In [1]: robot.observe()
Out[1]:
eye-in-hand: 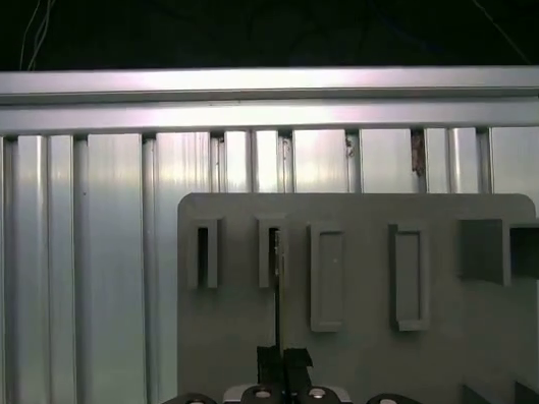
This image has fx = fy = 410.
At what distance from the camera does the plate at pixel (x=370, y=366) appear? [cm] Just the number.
22.7

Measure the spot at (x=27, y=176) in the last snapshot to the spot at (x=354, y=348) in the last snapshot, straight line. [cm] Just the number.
21.2

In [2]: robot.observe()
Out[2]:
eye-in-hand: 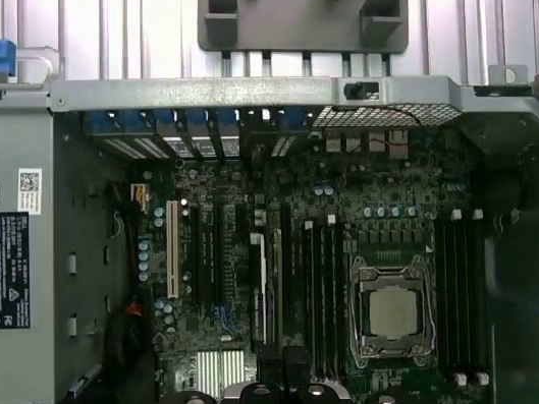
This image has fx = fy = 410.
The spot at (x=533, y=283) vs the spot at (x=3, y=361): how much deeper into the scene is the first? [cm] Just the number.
10.9

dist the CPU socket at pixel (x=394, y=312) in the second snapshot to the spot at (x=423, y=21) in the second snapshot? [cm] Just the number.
28.9

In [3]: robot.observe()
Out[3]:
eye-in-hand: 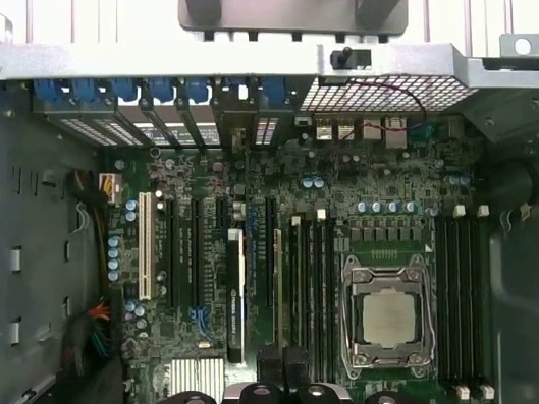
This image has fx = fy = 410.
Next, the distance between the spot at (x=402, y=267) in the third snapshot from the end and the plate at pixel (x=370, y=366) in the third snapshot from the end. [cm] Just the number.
5.9

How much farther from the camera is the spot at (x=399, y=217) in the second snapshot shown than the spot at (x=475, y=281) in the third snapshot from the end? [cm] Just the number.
14.6

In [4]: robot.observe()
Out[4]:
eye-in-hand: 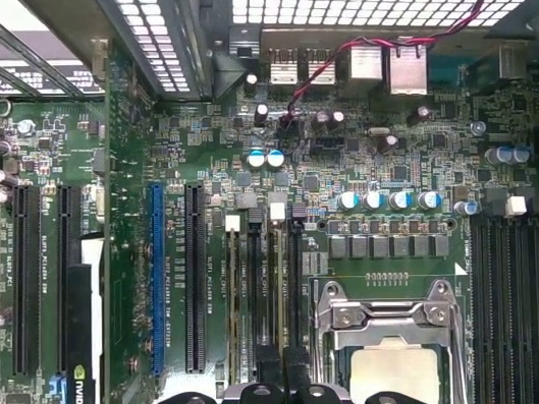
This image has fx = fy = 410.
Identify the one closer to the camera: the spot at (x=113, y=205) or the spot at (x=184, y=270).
spot at (x=113, y=205)

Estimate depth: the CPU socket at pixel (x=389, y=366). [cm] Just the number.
19.5

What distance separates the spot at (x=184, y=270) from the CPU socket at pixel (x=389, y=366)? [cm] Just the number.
11.1

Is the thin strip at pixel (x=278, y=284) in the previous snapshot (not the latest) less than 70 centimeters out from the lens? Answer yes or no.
Yes.

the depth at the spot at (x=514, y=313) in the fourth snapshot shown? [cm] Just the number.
20.7

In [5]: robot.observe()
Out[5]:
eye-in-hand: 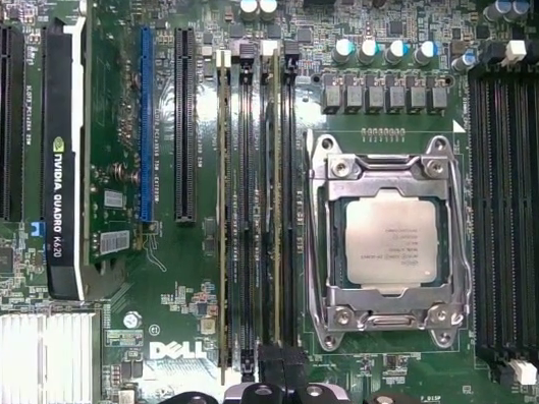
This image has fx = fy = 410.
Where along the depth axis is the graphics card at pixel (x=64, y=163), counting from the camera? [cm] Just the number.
11.9

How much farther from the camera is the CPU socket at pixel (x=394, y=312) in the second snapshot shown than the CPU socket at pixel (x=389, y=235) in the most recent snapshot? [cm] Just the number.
17.8

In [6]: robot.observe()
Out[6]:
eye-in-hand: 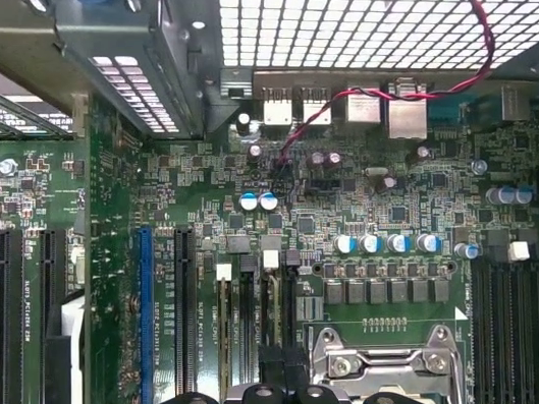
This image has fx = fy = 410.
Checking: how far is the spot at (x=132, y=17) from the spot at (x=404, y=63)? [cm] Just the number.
11.2

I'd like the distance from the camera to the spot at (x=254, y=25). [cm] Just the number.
12.7

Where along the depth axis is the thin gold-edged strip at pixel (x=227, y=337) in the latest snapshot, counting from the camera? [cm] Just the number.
18.8

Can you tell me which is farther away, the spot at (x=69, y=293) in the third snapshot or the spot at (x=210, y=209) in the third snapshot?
spot at (x=210, y=209) in the third snapshot

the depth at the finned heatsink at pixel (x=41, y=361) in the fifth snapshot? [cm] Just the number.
17.1

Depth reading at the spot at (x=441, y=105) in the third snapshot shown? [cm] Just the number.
30.0

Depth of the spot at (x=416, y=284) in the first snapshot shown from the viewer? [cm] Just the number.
22.2

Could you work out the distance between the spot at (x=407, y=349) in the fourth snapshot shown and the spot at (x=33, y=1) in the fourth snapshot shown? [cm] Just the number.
20.4

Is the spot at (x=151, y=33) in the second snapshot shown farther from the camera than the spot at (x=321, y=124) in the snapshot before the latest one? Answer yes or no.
Yes.

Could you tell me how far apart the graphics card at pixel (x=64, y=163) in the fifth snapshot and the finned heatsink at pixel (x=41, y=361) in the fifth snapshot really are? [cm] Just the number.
10.4

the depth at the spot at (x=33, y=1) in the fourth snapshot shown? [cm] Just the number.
10.9

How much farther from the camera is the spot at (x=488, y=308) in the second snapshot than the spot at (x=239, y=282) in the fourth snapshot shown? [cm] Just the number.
18.0

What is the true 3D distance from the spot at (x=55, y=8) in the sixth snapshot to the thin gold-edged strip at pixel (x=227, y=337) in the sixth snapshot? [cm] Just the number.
15.0

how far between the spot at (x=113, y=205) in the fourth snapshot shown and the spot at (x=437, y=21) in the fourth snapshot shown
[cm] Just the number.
14.9

